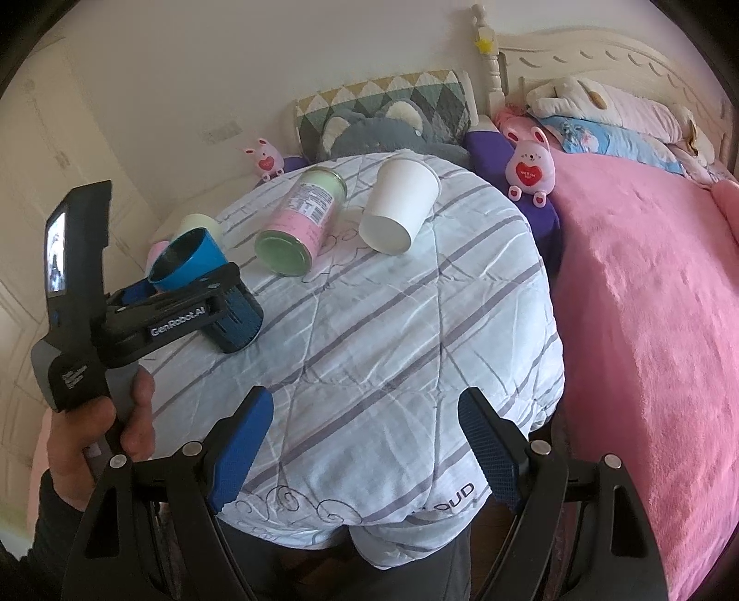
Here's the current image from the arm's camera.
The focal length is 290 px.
Which one is more distant from the lens: the spot at pixel (274,230) or the spot at pixel (506,356)? The spot at pixel (274,230).
Next: depth of the spot at pixel (401,216) minus depth of the spot at pixel (396,406). A rough figure will do. 57 millimeters.
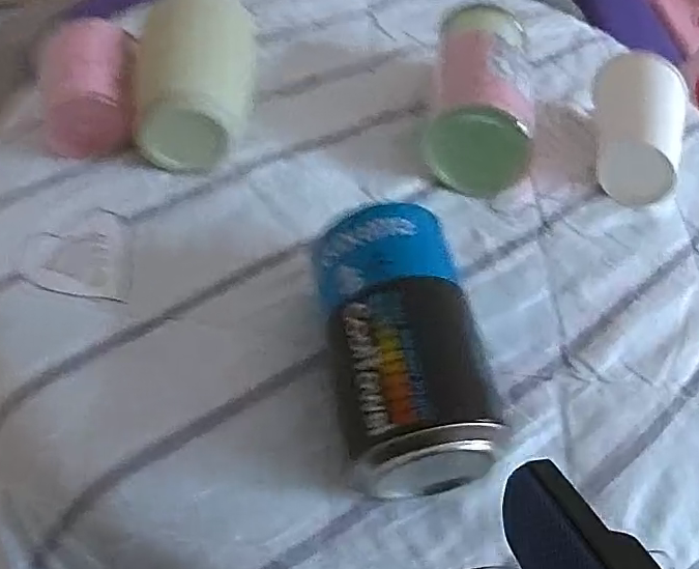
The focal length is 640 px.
Which one is more distant from the lens: the white paper cup at (639,129) or the striped white cloth at (147,389)? The white paper cup.
Next: depth of the pale green cup at (194,82) minus depth of the blue cap at (384,247). A rough figure will do. 71 millimeters.
